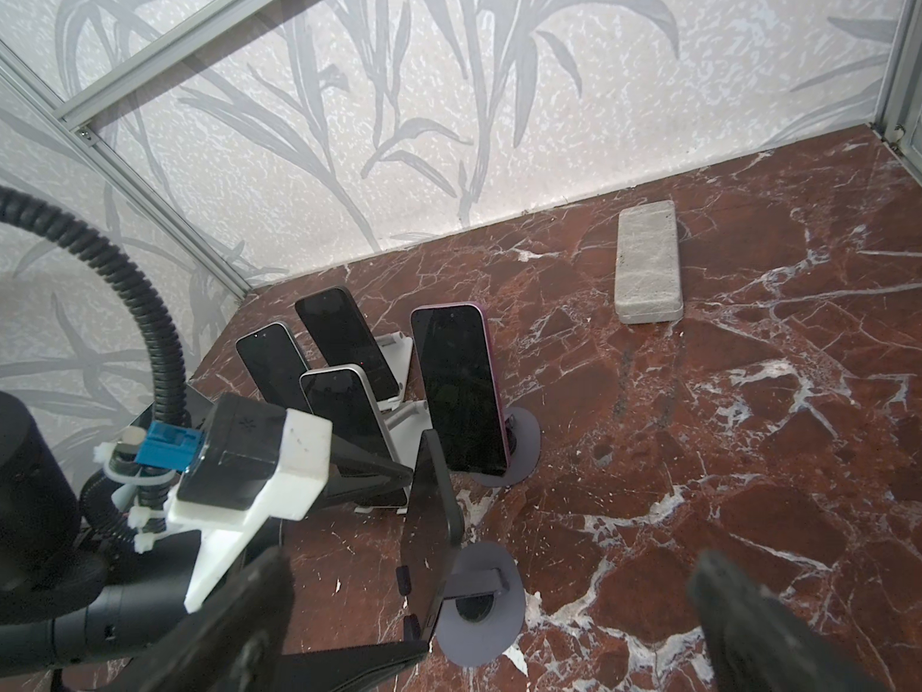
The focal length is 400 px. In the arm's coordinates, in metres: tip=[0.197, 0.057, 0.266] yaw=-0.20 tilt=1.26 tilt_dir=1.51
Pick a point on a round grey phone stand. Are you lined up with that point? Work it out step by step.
Round grey phone stand: at (480, 627)
Where the gripper would land if lowered straight down: (641, 687)
Offset right in the picture ~ -0.117 m
Offset up in the picture ~ 0.038 m
Picture right, in the arm's axes = (cos(yaw), sin(yaw)) = (cos(-0.20), sin(-0.20)) = (0.980, -0.199)
Picture up, in the arm's axes = (-sin(yaw), cos(yaw)) = (0.199, 0.980)
Move = offset right * picture right + offset up * picture up = -0.117 * (0.980, -0.199) + 0.038 * (0.199, 0.980) = (-0.107, 0.061) m
Target = tip + move = (0.197, 0.057) + (-0.107, 0.061) = (0.090, 0.118) m
Length of the move = sqrt((-0.107)**2 + 0.061**2) = 0.123 m
Lined up (within 0.02 m)? 0.123 >= 0.02, so no
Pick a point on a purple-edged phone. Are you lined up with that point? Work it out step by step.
Purple-edged phone: at (459, 385)
Where the gripper would land if lowered straight down: (641, 687)
Offset right in the picture ~ -0.092 m
Offset up in the picture ~ 0.180 m
Picture right, in the arm's axes = (cos(yaw), sin(yaw)) = (cos(-0.20), sin(-0.20)) = (0.980, -0.199)
Picture up, in the arm's axes = (-sin(yaw), cos(yaw)) = (0.199, 0.980)
Move = offset right * picture right + offset up * picture up = -0.092 * (0.980, -0.199) + 0.180 * (0.199, 0.980) = (-0.054, 0.195) m
Target = tip + move = (0.197, 0.057) + (-0.054, 0.195) = (0.143, 0.252) m
Length of the move = sqrt((-0.054)**2 + 0.195**2) = 0.202 m
Lined up (within 0.02 m)? 0.202 >= 0.02, so no
